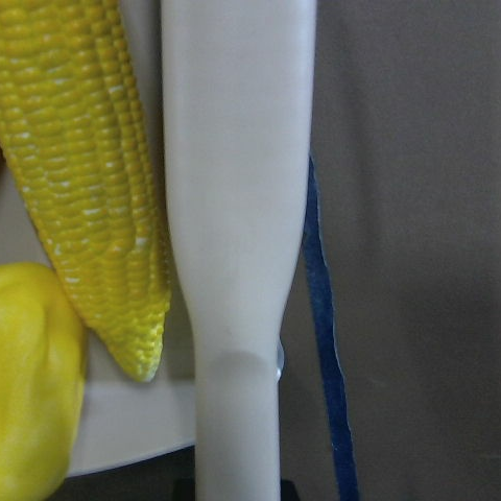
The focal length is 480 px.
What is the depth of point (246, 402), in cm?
11.7
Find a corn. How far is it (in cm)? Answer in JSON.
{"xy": [51, 57], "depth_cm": 14.1}
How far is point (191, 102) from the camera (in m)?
0.113
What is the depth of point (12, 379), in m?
0.163
